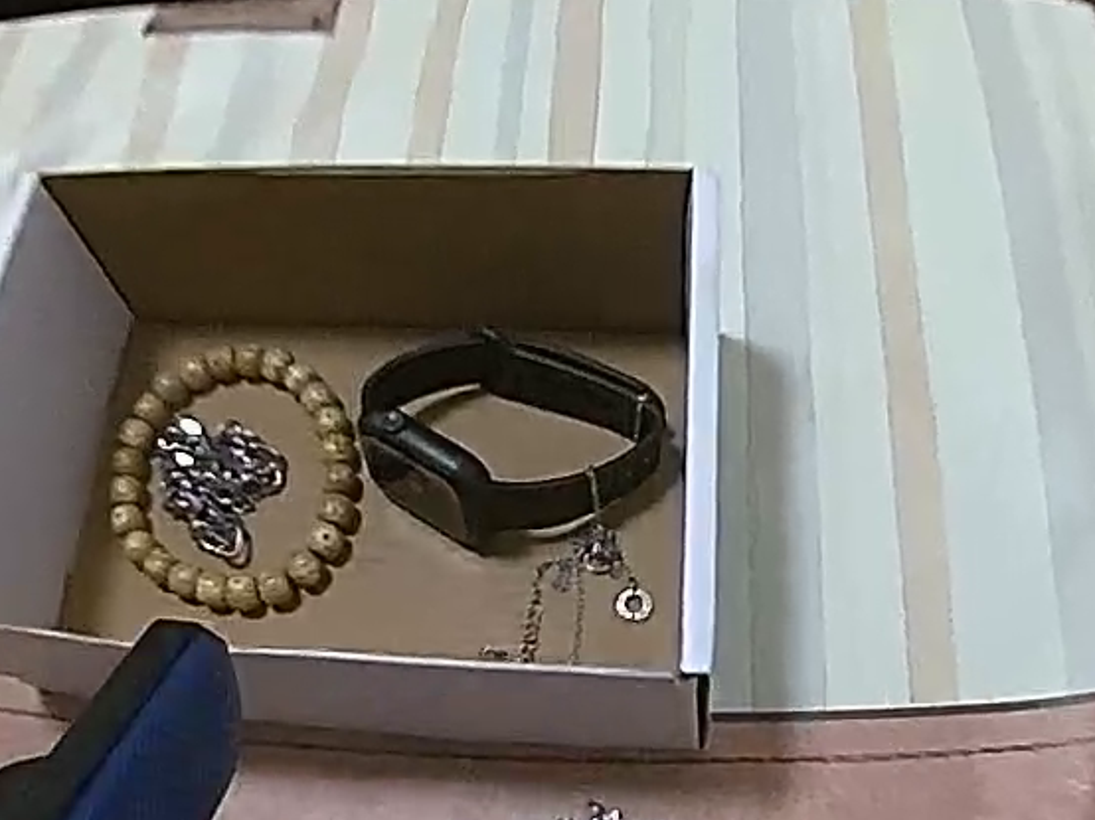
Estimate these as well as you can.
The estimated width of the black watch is 7.6 cm.
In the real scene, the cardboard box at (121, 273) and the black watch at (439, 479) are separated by 12.0 cm, point to point.
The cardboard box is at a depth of 31.6 cm.
